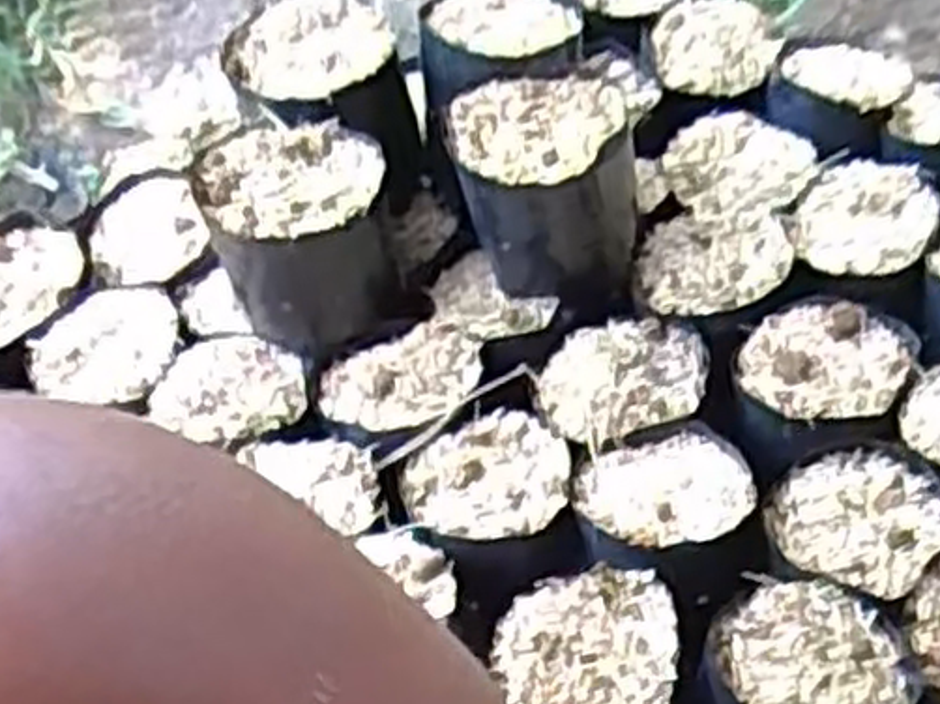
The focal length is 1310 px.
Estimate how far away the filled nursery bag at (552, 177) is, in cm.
72.6
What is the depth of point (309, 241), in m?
0.680
